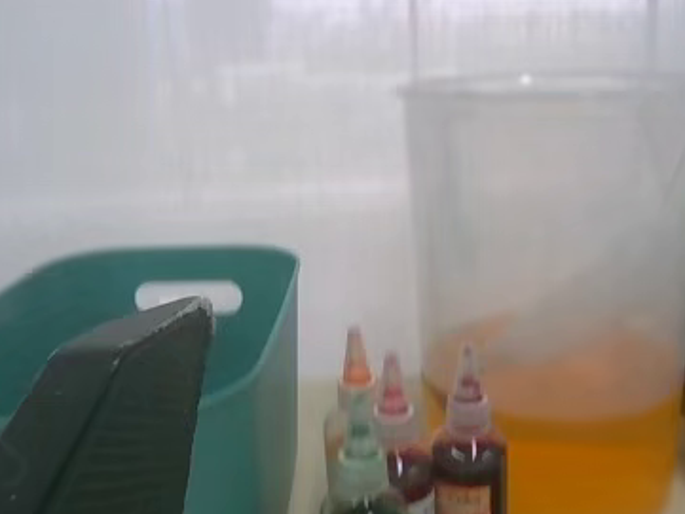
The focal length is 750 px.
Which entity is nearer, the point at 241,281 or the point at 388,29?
the point at 241,281

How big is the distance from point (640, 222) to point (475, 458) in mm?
149

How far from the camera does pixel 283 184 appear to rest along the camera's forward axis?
28.53 inches

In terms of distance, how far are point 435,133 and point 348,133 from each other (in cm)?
30.4

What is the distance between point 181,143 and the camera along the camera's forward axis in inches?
28.09

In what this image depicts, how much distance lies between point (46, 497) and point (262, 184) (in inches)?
26.45

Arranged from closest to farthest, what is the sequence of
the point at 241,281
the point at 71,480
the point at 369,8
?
the point at 71,480 < the point at 241,281 < the point at 369,8

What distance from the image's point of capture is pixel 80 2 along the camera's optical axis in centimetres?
67.6

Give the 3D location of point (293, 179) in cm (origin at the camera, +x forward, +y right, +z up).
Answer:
(72.3, -4.6, 7.4)

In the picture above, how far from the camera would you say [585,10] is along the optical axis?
2.194 ft

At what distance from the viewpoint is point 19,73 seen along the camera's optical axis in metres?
0.70

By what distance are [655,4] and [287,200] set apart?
1.276 feet

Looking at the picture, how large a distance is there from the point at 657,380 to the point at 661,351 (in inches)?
0.69

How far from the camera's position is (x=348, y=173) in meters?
0.72

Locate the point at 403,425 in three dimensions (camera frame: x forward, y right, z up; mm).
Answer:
(364, 30, -82)

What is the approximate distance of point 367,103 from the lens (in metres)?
0.70

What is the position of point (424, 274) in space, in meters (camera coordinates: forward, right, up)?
(0.453, 0.050, -0.011)

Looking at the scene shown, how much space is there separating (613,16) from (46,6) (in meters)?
0.51

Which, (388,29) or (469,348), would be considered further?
(388,29)

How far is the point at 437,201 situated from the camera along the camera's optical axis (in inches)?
16.71

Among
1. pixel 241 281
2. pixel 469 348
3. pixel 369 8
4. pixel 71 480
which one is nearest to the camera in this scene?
pixel 71 480

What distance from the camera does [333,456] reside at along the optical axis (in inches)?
13.48

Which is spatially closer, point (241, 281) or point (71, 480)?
point (71, 480)
